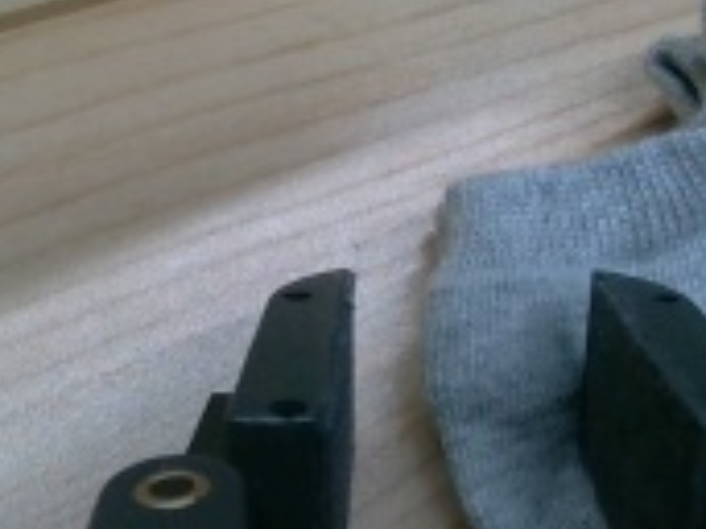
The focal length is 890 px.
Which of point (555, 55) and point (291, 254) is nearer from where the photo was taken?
point (291, 254)

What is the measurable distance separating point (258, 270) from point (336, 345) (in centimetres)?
3.9

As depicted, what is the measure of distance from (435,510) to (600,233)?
4.1 centimetres

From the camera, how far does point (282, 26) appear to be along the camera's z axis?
142 millimetres

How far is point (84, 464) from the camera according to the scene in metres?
0.10

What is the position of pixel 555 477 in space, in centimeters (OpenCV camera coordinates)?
(2.2, 2.3, 9.3)

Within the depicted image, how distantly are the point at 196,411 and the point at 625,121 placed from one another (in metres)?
0.08

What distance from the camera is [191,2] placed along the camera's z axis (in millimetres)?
141

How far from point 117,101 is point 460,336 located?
0.06m

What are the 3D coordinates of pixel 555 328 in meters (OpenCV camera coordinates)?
(0.023, 0.007, 0.101)

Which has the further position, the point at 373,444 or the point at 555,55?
the point at 555,55

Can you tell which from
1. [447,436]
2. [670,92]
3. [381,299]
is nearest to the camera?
[447,436]

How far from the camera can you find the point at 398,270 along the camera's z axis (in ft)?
0.39

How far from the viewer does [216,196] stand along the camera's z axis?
12.4 cm

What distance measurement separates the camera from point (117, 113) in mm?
129

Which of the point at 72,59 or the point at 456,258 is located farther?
the point at 72,59

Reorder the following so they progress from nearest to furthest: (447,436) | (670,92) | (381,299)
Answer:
(447,436), (381,299), (670,92)

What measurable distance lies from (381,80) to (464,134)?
0.61 inches

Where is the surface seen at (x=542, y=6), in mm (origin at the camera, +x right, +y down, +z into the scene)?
(33, -45, 155)

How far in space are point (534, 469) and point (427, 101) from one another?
0.219 ft

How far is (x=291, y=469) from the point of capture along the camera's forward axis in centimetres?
7.0

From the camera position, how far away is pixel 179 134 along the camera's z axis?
0.13 meters

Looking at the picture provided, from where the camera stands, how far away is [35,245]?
0.380 feet
